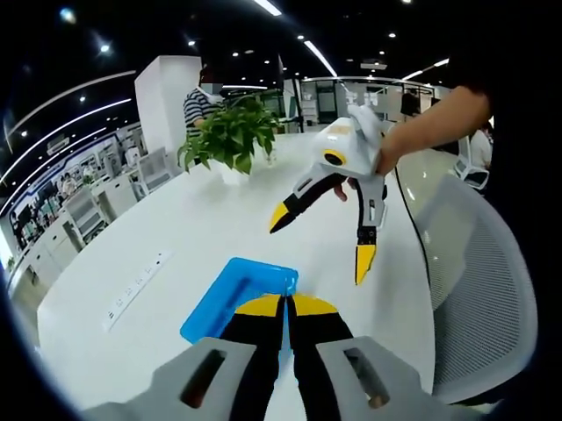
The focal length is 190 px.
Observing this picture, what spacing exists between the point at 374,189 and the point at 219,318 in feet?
0.982

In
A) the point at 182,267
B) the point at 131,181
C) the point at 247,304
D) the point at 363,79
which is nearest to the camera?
the point at 247,304

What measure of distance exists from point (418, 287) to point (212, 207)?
0.614m

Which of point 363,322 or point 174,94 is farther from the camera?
point 174,94

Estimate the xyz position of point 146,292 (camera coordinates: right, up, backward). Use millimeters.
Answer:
(-308, -181, -297)

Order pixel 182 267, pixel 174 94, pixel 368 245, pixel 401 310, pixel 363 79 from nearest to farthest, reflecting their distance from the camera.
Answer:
pixel 368 245 → pixel 401 310 → pixel 182 267 → pixel 174 94 → pixel 363 79

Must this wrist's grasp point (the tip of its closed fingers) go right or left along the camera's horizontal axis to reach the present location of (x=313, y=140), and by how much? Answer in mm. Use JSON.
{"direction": "right", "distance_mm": 30}

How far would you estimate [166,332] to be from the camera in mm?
223

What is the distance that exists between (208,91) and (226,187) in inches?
43.88

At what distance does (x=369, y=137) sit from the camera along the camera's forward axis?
0.169 metres

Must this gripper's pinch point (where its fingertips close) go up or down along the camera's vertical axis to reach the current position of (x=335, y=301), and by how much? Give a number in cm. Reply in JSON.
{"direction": "down", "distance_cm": 8.6}

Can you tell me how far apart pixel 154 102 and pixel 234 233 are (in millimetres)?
3305

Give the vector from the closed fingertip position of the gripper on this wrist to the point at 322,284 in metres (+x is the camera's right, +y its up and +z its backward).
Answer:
(0.062, -0.069, -0.184)

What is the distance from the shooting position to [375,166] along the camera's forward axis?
8.00 inches

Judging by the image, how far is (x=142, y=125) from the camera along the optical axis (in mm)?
2459

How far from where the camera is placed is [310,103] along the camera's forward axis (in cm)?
564.6

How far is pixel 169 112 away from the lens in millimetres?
2283

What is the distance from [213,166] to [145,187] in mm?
1567

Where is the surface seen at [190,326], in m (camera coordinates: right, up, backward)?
(-0.135, -0.165, -0.203)

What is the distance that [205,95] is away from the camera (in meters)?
1.234

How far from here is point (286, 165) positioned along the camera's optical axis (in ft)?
2.852

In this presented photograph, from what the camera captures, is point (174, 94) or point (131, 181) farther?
point (174, 94)

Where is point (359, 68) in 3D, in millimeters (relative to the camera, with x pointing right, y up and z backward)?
(2305, 4410, -4139)

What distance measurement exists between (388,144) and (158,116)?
3416 mm

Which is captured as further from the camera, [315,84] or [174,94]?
[315,84]

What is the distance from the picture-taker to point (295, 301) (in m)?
0.098

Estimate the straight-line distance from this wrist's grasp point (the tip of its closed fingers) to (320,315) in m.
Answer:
0.041
